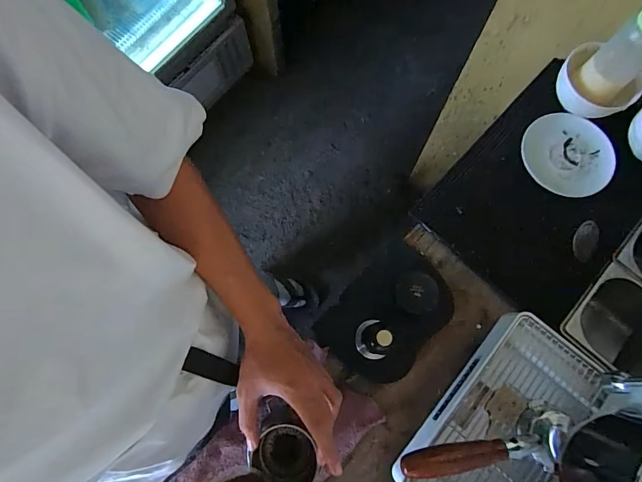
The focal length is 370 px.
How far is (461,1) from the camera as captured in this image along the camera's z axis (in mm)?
1284

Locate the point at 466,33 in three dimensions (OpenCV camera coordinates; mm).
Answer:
(531, -755, 1347)

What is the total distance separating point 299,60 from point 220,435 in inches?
56.27

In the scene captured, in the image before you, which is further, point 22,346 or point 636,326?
point 636,326

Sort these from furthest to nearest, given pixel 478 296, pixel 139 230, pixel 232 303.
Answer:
pixel 478 296, pixel 232 303, pixel 139 230

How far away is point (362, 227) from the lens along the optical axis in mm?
1409

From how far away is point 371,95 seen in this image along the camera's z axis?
1.563 meters

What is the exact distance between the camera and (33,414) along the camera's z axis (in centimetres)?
22.5

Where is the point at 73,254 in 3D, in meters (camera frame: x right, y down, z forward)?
(-0.144, 0.008, 0.216)

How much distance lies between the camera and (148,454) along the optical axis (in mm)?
370

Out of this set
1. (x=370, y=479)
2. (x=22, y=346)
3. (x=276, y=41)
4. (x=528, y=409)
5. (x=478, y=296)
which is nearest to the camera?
(x=22, y=346)

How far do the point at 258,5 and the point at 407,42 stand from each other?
58.9cm

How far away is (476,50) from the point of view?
82.9cm

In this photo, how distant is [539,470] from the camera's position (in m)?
0.456

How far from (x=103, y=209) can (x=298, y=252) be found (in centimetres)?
119.5

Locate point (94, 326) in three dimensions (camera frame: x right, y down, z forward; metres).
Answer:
(-0.157, 0.060, 0.258)

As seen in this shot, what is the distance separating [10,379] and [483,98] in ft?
3.340

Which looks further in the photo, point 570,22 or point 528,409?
point 570,22

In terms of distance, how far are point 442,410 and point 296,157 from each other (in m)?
1.186

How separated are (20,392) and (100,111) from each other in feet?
0.558

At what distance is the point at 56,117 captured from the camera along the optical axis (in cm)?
19.8

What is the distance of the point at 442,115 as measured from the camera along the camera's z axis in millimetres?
1064

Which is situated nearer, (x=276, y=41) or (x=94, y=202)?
(x=94, y=202)
